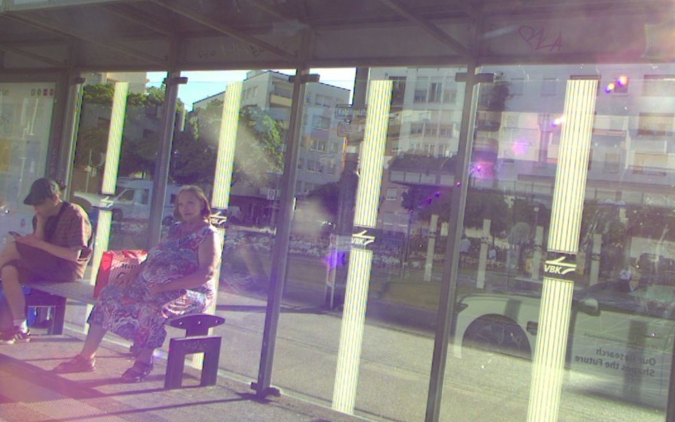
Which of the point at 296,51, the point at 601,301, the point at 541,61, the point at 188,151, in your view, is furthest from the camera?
the point at 188,151

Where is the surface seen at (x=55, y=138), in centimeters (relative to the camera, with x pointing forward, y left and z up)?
(613, 246, 61)

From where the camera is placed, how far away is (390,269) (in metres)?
22.2

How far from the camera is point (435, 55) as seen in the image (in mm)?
4168

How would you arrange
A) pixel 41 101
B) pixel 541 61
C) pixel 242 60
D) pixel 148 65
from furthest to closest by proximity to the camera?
pixel 41 101 → pixel 148 65 → pixel 242 60 → pixel 541 61

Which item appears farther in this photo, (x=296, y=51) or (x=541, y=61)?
(x=296, y=51)

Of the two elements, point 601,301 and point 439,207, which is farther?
point 439,207

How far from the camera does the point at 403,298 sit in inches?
559

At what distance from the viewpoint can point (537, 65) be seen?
3.71 m

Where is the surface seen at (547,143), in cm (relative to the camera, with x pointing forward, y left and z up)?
(5279, -1684, 515)

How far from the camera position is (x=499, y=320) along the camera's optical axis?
1240 cm

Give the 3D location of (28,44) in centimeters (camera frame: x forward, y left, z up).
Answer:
(664, 290, 151)

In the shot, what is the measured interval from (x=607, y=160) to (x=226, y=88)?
49.9 metres

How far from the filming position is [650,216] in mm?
34633

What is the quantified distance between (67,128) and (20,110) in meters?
0.69

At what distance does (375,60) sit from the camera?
4.41 metres

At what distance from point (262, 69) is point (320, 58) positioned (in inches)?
19.5

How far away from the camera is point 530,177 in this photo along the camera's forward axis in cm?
5340

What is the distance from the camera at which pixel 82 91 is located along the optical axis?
6305mm

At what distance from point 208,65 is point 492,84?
7.83 feet

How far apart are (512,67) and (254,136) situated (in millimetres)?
71128

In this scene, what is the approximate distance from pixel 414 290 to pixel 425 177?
17.9 meters

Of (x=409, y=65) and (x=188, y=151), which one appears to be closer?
(x=409, y=65)
